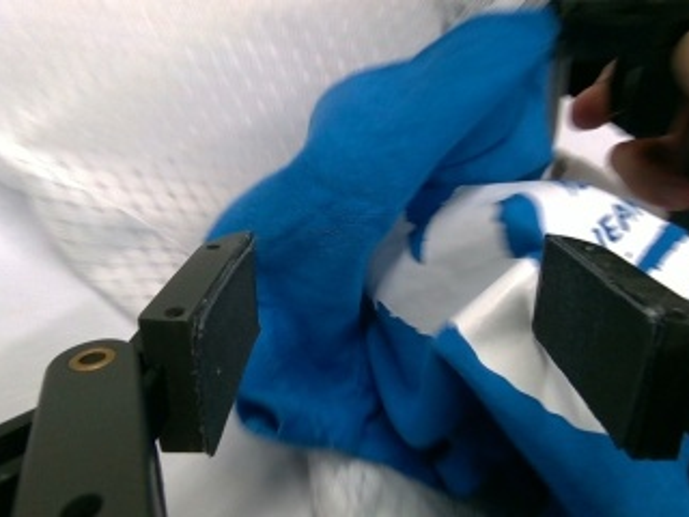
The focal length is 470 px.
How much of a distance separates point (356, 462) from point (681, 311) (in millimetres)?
98

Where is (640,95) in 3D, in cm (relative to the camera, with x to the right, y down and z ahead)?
(11.0, -6.1, 17.1)

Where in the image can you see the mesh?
[110,106]

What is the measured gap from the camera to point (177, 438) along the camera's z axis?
69 millimetres

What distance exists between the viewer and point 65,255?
151 mm

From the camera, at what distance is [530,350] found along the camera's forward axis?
0.332 ft

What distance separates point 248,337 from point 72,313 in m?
0.08

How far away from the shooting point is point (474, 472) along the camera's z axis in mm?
142

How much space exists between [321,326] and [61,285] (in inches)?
3.24

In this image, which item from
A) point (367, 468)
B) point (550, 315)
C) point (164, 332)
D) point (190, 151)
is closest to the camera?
point (164, 332)

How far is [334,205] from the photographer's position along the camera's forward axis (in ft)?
0.45

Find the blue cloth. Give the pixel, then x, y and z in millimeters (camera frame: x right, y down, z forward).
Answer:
(336, 259), at (-2, 0, 142)

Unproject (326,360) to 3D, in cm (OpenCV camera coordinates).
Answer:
(-0.6, 3.2, 14.6)

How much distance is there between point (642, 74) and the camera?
6.52 inches

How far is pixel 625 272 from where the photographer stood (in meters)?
0.08

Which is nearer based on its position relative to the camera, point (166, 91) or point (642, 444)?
point (642, 444)

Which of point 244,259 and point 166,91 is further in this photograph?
point 166,91

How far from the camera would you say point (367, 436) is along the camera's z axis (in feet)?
0.44
